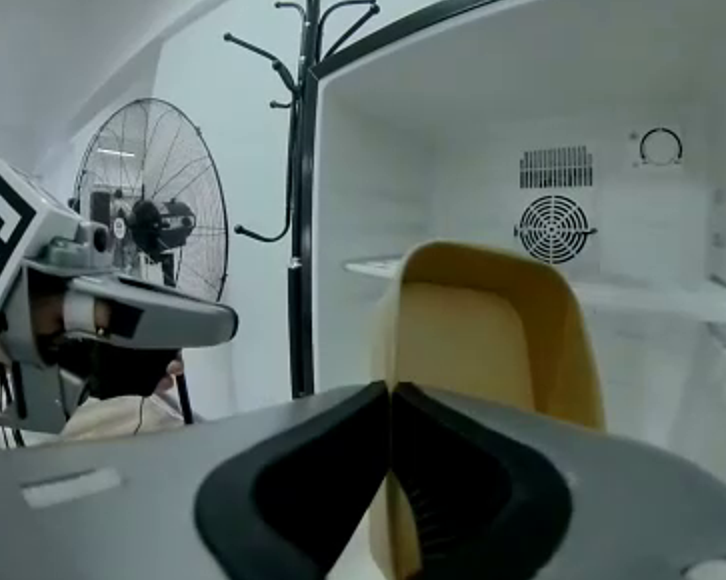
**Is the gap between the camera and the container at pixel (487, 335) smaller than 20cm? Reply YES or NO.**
YES.

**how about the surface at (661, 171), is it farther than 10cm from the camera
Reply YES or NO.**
YES.

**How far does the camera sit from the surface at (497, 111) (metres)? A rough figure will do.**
0.29m.

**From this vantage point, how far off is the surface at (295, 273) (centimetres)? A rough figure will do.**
67cm.

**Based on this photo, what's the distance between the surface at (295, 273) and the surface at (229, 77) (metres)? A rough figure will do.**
0.95m.

